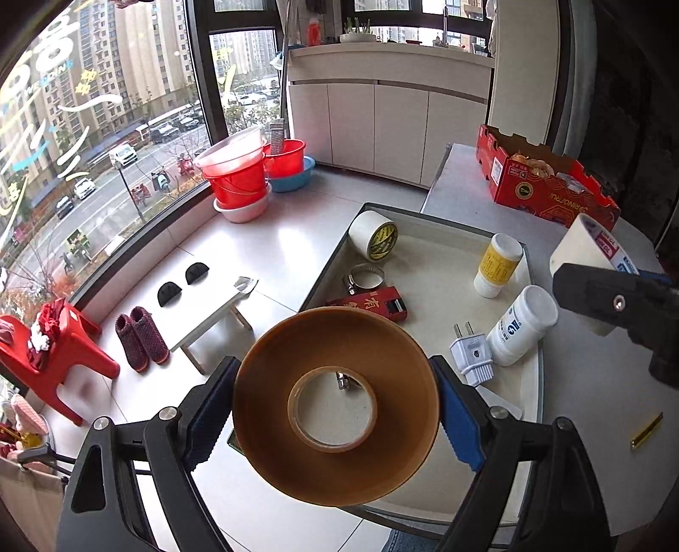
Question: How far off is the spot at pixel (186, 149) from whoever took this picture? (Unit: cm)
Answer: 112.6 cm

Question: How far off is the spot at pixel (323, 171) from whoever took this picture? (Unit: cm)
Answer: 160.0 cm

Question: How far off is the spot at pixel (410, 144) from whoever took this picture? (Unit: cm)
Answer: 116.6 cm

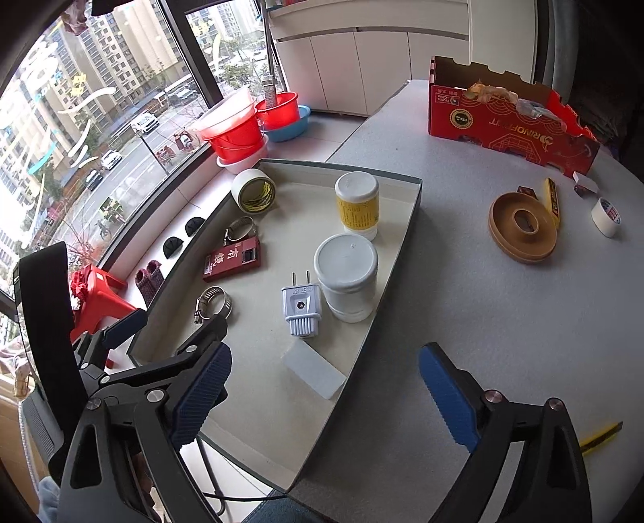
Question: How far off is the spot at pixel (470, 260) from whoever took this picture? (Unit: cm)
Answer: 20.6 cm

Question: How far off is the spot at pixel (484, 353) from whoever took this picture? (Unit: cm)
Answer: 16.5 cm

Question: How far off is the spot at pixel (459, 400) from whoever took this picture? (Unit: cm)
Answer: 7.1 cm

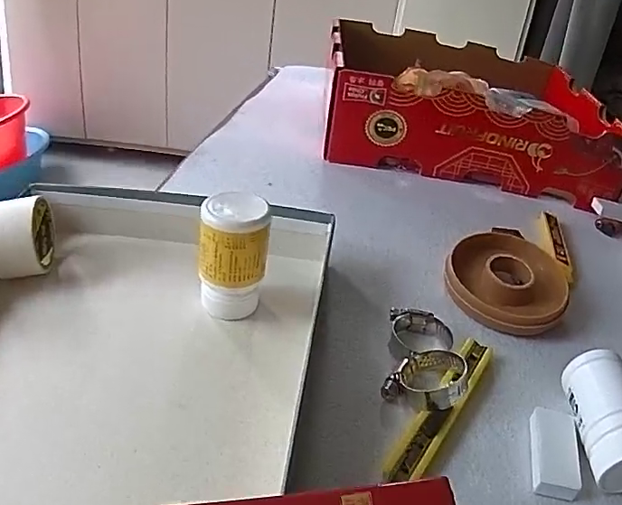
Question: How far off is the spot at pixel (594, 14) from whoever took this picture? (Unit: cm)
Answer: 90.4 cm

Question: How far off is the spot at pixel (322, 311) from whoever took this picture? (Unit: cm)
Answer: 32.0 cm

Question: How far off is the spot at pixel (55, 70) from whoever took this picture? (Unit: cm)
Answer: 150.9 cm

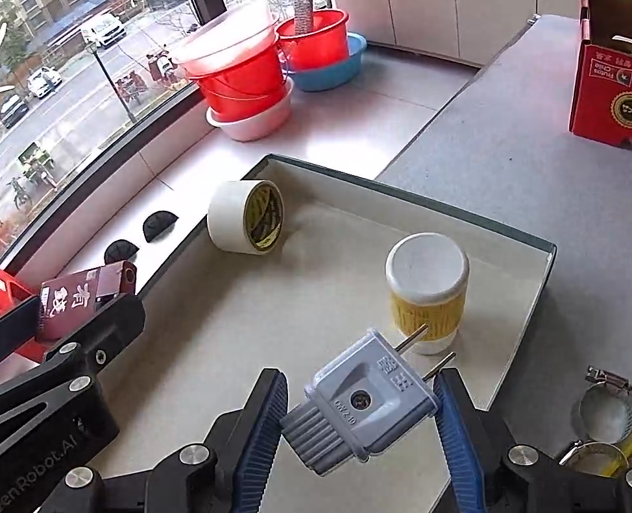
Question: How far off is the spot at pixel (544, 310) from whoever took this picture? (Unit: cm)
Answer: 19.8 cm

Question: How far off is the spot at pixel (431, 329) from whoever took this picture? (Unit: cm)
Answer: 16.7 cm

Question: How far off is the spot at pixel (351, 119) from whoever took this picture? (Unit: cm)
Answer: 128.1 cm

